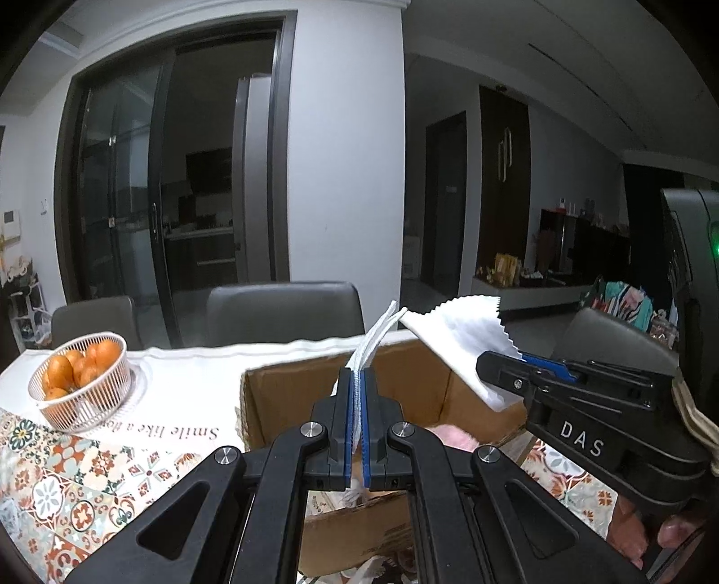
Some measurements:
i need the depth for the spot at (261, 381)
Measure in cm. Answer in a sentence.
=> From where the picture was taken, the spot at (261, 381) is about 22.3 centimetres away.
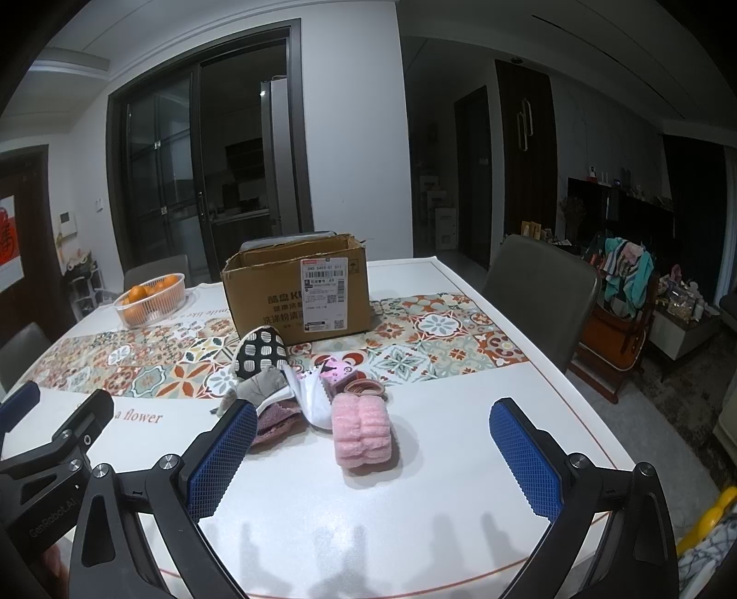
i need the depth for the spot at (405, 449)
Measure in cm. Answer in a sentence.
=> From where the picture was taken, the spot at (405, 449) is about 27.8 centimetres away.
